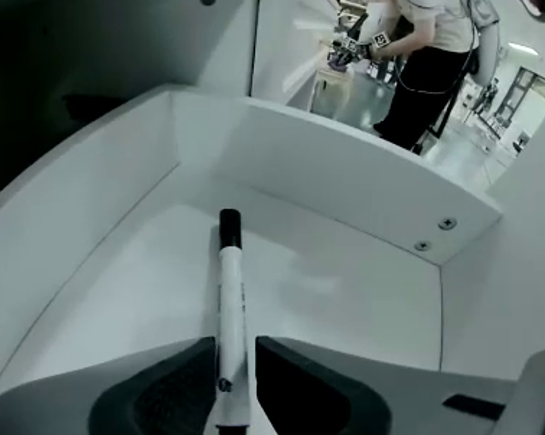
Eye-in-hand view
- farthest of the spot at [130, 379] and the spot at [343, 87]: spot at [343, 87]
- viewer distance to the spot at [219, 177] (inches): 8
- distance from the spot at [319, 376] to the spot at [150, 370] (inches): 2
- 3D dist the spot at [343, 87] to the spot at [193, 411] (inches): 69
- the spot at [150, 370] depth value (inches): 2
